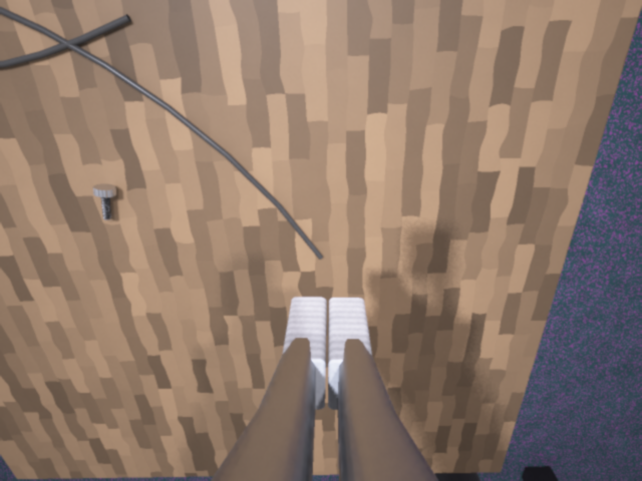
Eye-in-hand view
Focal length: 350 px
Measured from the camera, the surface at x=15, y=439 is 0.391 metres away.
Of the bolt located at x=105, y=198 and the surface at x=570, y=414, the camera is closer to the bolt located at x=105, y=198.
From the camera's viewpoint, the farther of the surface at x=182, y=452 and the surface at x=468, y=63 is the surface at x=182, y=452.
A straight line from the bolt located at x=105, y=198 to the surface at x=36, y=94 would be 0.078 metres long.
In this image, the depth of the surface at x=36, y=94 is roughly 0.236 metres.
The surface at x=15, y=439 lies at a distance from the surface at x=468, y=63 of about 0.570 metres.
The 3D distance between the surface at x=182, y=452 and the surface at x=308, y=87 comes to 0.406 metres.
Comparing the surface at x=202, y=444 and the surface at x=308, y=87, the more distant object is the surface at x=202, y=444.
